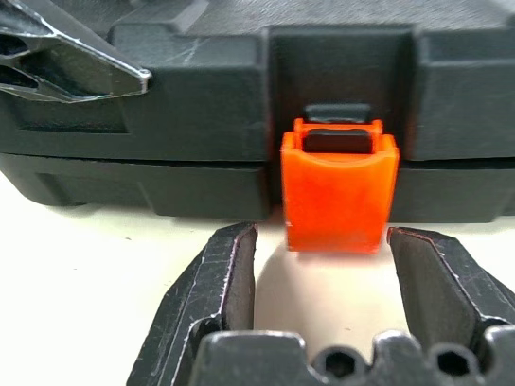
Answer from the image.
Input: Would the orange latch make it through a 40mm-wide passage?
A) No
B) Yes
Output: B)
